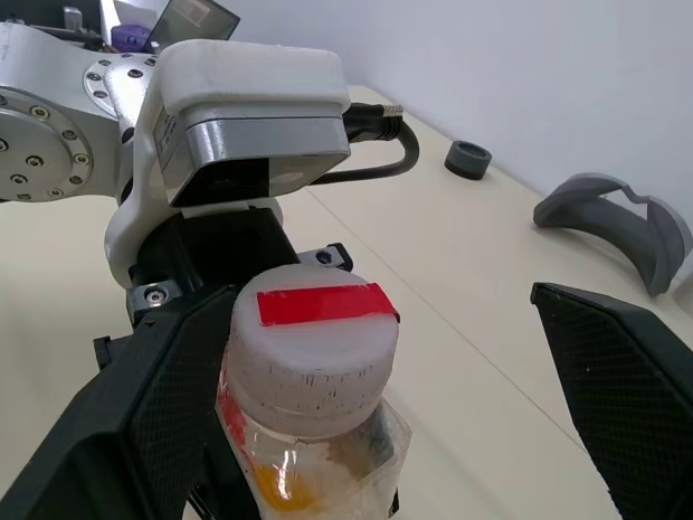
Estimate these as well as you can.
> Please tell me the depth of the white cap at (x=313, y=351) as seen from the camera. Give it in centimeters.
approx. 9.8 centimeters
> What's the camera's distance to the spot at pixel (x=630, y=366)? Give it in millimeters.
approx. 70 millimeters
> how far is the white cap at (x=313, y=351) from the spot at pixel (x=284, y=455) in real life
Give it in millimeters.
approx. 32 millimeters
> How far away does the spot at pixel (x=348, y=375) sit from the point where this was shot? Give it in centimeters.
approx. 9.8 centimeters
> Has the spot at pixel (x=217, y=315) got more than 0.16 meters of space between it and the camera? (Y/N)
N
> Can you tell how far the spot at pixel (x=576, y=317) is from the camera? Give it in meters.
approx. 0.087 meters
